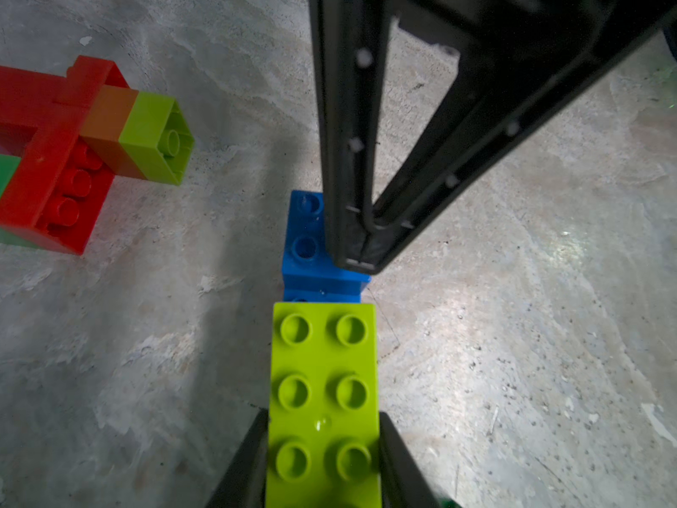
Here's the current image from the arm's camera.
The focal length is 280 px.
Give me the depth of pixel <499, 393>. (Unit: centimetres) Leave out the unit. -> 15.0
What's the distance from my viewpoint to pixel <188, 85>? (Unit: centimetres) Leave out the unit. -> 18.7
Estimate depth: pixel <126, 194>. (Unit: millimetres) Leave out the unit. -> 156
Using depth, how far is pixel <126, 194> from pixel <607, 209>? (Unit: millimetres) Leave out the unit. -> 299
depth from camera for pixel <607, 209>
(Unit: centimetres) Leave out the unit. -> 19.8
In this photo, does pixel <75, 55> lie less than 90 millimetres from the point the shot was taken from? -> no
